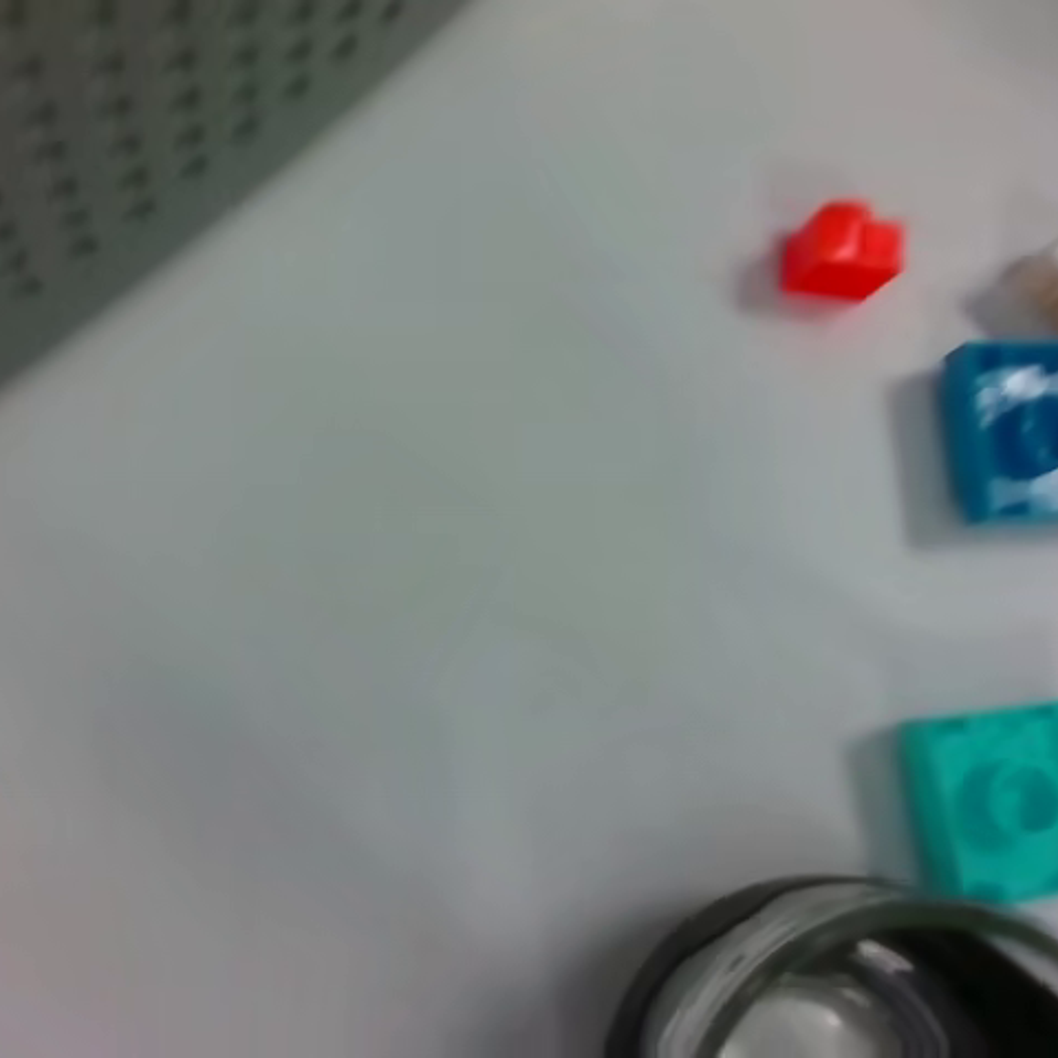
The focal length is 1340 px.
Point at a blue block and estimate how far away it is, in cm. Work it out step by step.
Location: (1006, 391)
Edges: (1009, 342), (1009, 521)
Apparent size = 521 − 342 = 179 px
Physical size ≈ 3.2 cm
Depth = focal length × physical size ÷ apparent size = 1340 × 3.2 ÷ 179 = 24.0 cm
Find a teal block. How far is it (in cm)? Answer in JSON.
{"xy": [992, 776], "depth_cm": 22.5}
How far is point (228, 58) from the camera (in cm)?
17.8
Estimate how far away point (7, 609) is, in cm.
22.5
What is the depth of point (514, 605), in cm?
23.2
